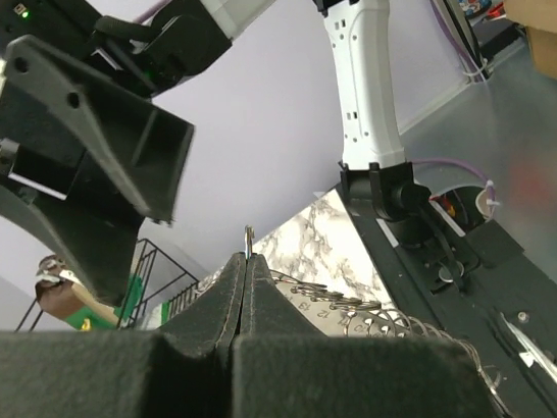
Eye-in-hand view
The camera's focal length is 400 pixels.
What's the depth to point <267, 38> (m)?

0.694 metres

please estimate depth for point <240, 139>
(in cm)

78.0 centimetres

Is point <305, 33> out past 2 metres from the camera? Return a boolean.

false

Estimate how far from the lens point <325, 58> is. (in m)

0.725 metres

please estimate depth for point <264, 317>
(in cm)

8.7 centimetres

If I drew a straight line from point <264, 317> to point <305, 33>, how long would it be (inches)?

27.4 inches

